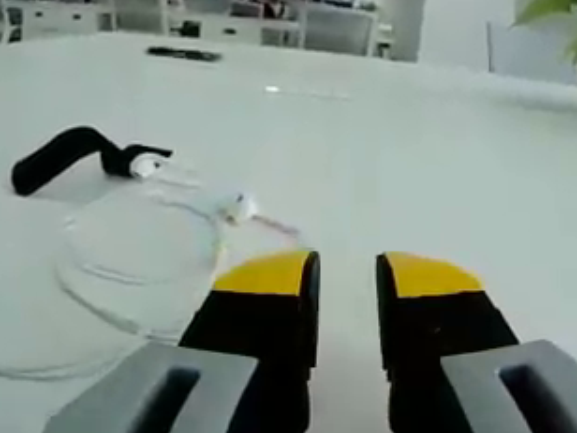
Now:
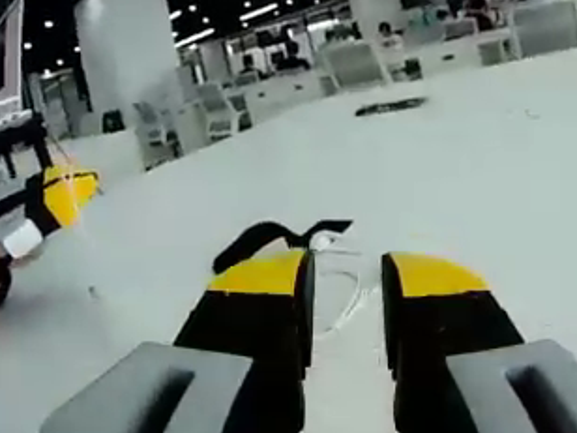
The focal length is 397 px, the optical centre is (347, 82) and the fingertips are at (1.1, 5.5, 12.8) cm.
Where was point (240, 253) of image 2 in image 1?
[50, 163]
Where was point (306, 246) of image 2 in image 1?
[128, 167]
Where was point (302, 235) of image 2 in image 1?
[122, 152]
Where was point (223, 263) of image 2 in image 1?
[27, 172]
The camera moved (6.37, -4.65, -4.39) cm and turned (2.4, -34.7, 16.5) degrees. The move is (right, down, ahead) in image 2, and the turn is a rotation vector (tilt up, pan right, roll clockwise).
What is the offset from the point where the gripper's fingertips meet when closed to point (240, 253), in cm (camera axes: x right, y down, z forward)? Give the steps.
Match in image 1: (50, 163)
Lens distortion: too large to triangulate
Depth ≈ 26.9 cm
Right of the camera ≈ -7.9 cm
Down from the camera ≈ 12.8 cm
Offset = (right, down, depth) - fingertips = (-7.9, 12.8, 26.9) - (1.1, 5.5, 12.8) = (-9.0, 7.3, 14.1) cm
If I closed now, would that point be between the fingertips? no
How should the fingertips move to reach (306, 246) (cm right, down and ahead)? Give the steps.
Match in image 1: (128, 167)
Lens distortion: too large to triangulate
Depth ≈ 28.3 cm
Right of the camera ≈ -3.1 cm
Down from the camera ≈ 12.5 cm
Offset = (right, down, depth) - fingertips = (-3.1, 12.5, 28.3) - (1.1, 5.5, 12.8) = (-4.2, 7.0, 15.5) cm
If I closed now, would that point be between the fingertips? no
